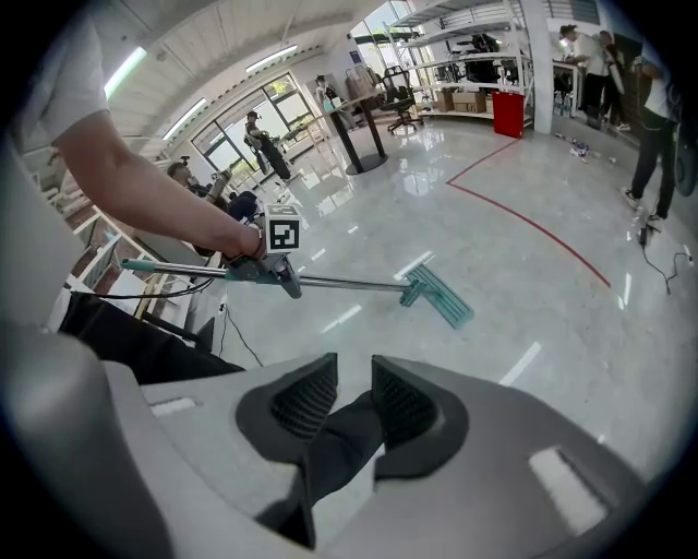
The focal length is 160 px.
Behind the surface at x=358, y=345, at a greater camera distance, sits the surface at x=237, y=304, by 55.1 centimeters.
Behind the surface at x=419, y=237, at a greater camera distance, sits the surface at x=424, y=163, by 37.4 centimeters.
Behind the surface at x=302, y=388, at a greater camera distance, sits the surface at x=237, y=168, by 339.6 centimeters.
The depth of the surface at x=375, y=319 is 72.7 centimeters.
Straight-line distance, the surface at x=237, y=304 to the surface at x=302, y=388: 151.3 centimeters.
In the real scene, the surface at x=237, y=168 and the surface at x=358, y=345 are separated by 531.8 centimeters, point to point.
